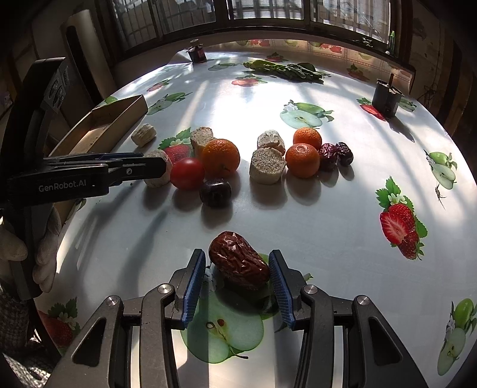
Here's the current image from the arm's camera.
Does the wrinkled dark red date at <235, 259> measure less than 4.9cm from side to side? Answer: yep
What's the range from the camera to the red tomato? Reply in plain English. Answer: Close to 15.6cm.
Determine the length of the wrinkled dark red date at <235, 259>. Reply in plain English. Answer: It's about 4.3cm long.
What depth does the camera see the orange fruit at <221, 156> at? Reply in plain English. Answer: It's about 15.3cm away.
